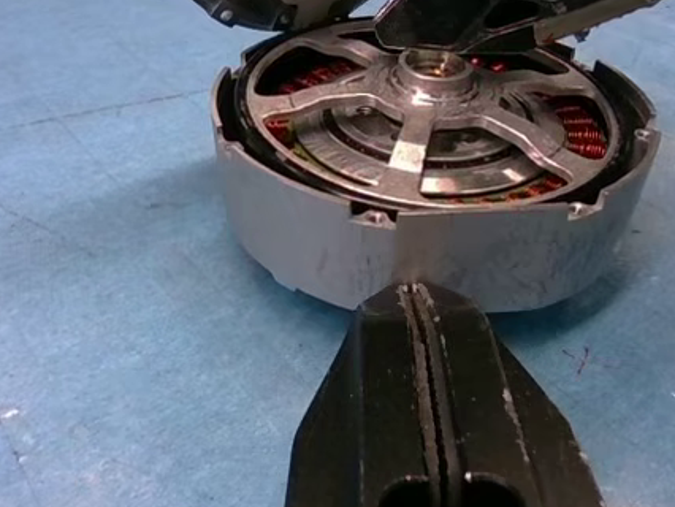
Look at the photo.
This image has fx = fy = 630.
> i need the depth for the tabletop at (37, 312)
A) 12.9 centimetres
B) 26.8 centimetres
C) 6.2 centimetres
A)
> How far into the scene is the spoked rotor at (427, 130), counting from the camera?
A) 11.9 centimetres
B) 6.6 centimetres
A)
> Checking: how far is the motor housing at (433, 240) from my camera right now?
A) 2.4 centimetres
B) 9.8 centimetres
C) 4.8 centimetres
B)
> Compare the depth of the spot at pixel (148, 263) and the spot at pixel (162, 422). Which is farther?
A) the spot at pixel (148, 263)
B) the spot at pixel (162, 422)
A)
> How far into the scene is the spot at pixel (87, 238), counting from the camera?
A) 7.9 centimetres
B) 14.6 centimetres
B)
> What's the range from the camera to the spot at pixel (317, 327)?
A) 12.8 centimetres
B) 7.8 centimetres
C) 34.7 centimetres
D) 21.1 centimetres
A)
